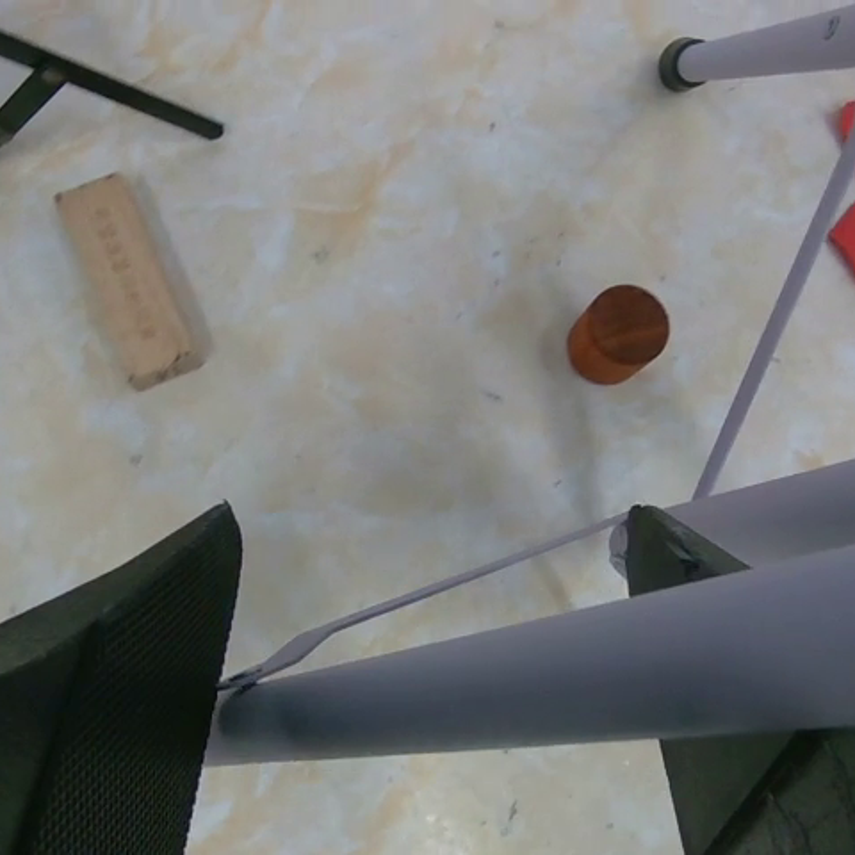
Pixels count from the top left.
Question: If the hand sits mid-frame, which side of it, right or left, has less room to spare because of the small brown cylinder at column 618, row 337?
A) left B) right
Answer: B) right

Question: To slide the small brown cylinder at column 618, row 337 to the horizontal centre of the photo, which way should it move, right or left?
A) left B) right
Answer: A) left

